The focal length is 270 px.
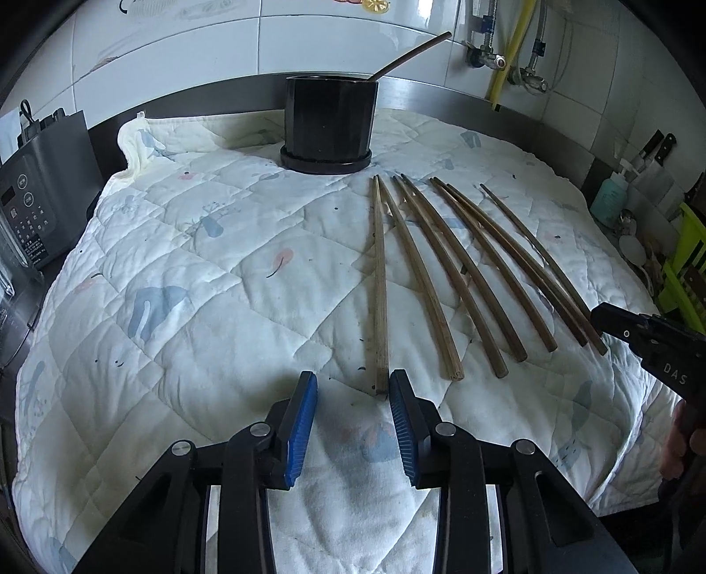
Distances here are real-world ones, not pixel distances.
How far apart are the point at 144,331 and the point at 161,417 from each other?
0.057 metres

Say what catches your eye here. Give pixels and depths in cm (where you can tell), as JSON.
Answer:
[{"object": "black holder", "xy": [329, 124], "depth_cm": 23.2}, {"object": "green rack", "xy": [684, 274]}, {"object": "white quilted cloth", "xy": [199, 283], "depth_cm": 15.6}]

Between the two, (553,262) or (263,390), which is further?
(553,262)

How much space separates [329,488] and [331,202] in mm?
217

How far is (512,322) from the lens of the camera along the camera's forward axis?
0.161 m

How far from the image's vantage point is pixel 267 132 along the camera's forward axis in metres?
0.326

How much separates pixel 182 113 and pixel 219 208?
23.3 cm

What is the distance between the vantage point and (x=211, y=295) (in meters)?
0.151

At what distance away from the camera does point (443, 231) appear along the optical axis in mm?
215

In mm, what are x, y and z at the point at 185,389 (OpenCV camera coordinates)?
(-84, 41, 113)

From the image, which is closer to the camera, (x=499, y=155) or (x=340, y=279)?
(x=340, y=279)

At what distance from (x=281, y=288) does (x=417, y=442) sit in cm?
12.0

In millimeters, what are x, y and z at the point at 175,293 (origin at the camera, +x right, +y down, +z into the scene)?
(-115, -8, 148)

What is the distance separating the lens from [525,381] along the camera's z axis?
134 millimetres

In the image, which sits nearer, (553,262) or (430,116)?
(553,262)

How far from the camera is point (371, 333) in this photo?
0.480 ft

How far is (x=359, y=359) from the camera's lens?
0.445 feet

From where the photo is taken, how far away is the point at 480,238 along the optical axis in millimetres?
214
